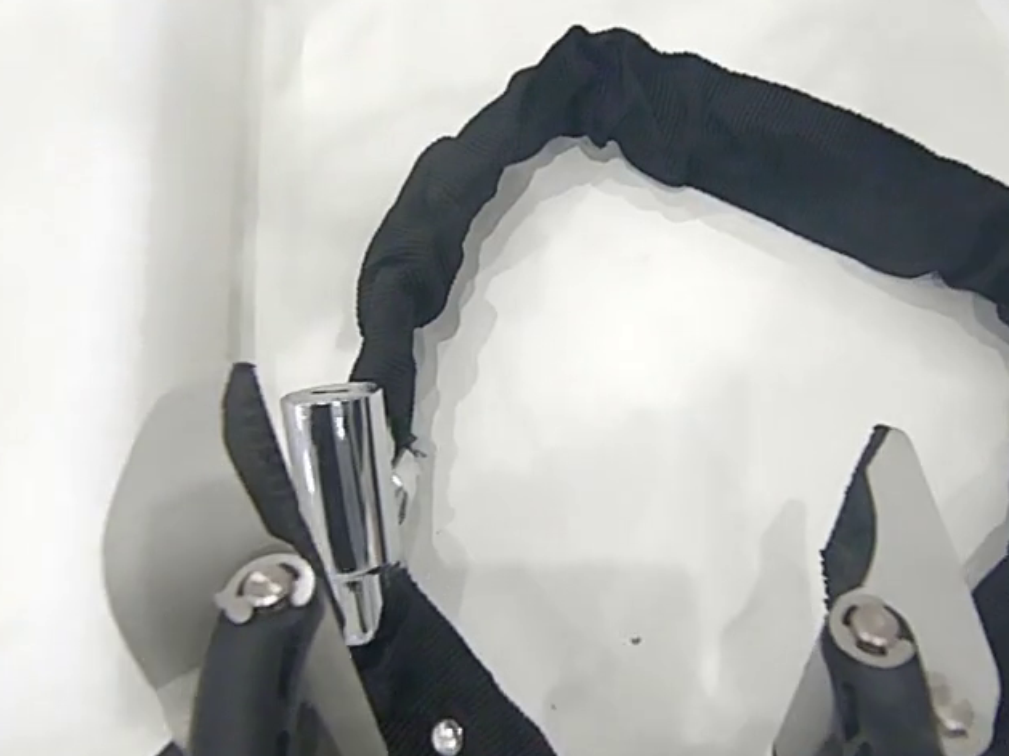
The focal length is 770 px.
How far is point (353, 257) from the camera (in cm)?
20.7
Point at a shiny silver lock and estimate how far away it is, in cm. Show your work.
Pixel: (344, 503)
Edge pixels: (327, 386), (376, 631)
Size in pixels = √((376 − 327)² + (631 − 386)²) = 250 px
True size ≈ 4.7 cm
Depth = focal length × true size ÷ size in pixels = 770 × 4.7 ÷ 250 = 14.5 cm
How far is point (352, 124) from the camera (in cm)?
22.6
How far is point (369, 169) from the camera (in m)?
0.220
